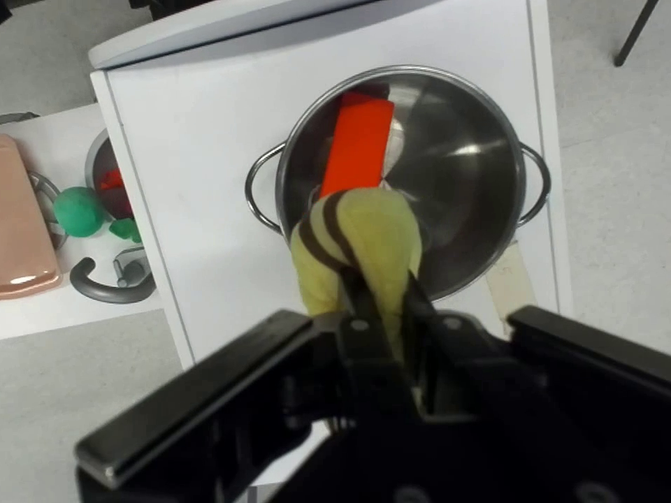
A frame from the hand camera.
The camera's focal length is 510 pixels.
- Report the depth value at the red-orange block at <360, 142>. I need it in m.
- 0.271 meters
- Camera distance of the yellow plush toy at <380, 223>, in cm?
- 17.2 centimeters
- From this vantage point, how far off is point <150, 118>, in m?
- 0.303 meters
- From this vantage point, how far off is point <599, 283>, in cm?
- 121.7 centimeters
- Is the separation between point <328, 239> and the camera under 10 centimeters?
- no
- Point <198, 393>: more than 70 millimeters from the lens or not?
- yes
